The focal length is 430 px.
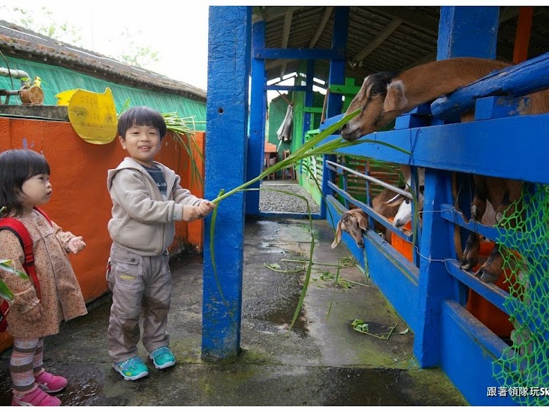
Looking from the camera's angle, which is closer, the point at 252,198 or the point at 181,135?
the point at 181,135

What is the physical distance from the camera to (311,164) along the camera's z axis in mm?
9906

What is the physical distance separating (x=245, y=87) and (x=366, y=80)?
0.68 m

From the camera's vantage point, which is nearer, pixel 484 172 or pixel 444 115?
pixel 484 172

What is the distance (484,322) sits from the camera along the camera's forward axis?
2489 millimetres

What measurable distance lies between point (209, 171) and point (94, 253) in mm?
1599

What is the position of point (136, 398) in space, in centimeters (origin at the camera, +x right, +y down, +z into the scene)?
(-70, 98, 217)

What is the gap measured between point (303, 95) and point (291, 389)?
604 inches

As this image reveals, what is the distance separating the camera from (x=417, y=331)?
8.77 ft

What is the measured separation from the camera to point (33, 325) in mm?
2006

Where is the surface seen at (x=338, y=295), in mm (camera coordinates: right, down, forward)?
(568, 793, 3829)

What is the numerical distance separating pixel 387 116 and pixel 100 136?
224 centimetres

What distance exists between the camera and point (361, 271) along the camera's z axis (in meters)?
4.59

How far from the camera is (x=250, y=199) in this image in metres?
7.58

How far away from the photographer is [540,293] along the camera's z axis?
180 cm

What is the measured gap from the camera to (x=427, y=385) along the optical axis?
2.40 metres

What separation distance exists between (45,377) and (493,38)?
343 cm

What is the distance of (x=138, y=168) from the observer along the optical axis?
230cm

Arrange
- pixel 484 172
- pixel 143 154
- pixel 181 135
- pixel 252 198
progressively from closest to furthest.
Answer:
pixel 484 172 < pixel 143 154 < pixel 181 135 < pixel 252 198

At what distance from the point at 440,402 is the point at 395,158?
5.26 feet

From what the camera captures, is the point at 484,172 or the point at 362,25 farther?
the point at 362,25

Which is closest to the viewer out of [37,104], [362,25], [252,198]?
[37,104]

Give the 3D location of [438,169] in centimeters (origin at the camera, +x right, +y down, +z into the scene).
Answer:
(96, -21, 251)
